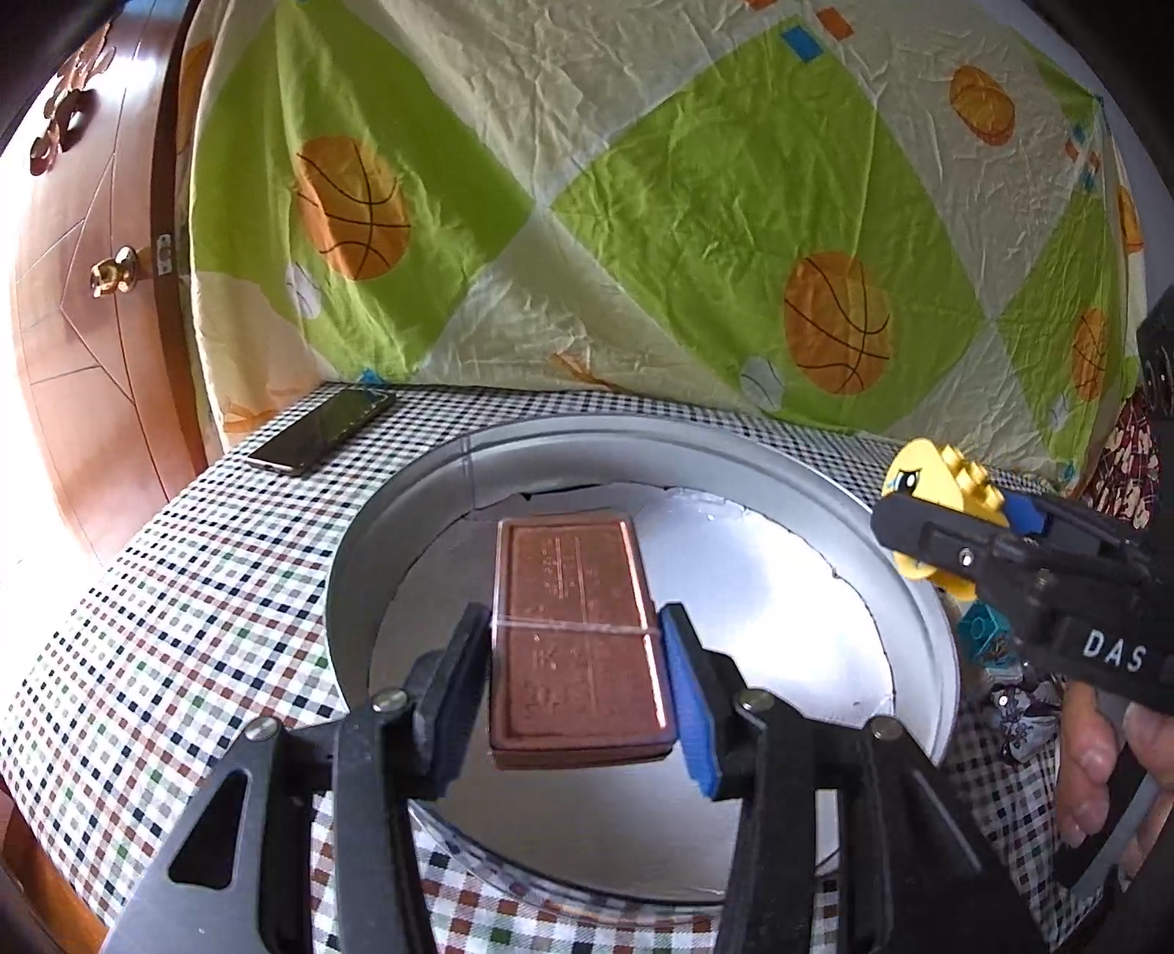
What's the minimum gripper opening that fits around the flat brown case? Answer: around 4.1 centimeters
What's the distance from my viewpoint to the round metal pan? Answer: around 22.7 centimeters
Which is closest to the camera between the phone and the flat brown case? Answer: the flat brown case
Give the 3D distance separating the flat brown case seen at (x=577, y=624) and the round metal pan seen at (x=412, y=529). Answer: around 14.7 centimeters
